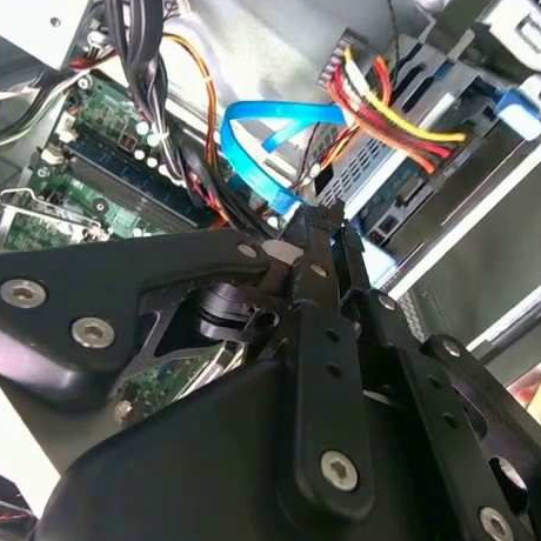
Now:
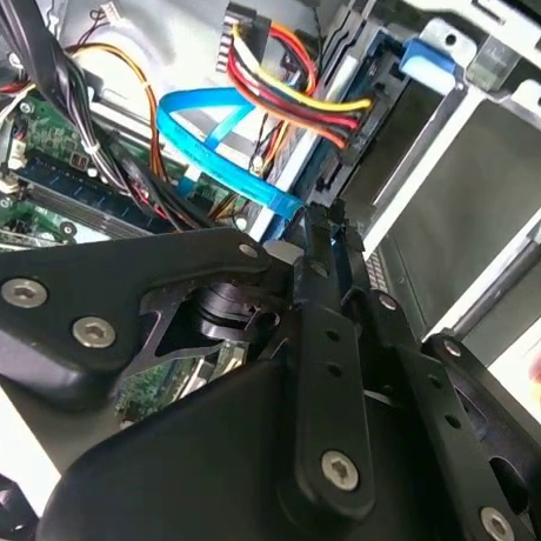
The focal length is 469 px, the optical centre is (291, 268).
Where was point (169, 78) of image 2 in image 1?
[227, 77]
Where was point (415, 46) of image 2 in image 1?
[512, 95]
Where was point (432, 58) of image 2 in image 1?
[526, 108]
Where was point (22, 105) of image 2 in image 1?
[81, 80]
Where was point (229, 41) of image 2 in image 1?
[338, 62]
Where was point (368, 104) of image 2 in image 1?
[463, 138]
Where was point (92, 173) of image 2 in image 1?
[139, 155]
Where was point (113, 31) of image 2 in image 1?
[182, 23]
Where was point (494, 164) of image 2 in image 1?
[527, 199]
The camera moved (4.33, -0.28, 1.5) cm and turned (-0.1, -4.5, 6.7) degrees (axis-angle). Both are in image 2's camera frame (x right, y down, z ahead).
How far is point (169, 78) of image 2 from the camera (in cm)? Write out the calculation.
In image 1: (227, 77)
Lens distortion: small
Without the rotation = (227, 77) rotated by (0.1, 4.5, -6.7) degrees = (242, 84)
Shift in x = 242 - 169 = 73 px
Pixels from centre = 242 - 291 = -49 px
Depth = (focal length · move right - pixels from centre · move ahead) / shift = (469 · 4.33 - (-49) · 1.5) / 73 = (2030.77 - (-73.5)) / 73 = 2104.27 / 73 = 28.8 cm
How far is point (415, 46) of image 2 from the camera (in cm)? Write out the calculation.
In image 1: (512, 95)
Lens distortion: small
Without the rotation = (512, 95) rotated by (0.1, 4.5, -6.7) degrees = (536, 59)
Shift in x = 536 - 415 = 121 px
Pixels from centre = 536 - 291 = 245 px
Depth = (focal length · move right - pixels from centre · move ahead) / shift = (469 · 4.33 - 245 · 1.5) / 121 = (2030.77 - 367.5) / 121 = 1663.27 / 121 = 13.7 cm
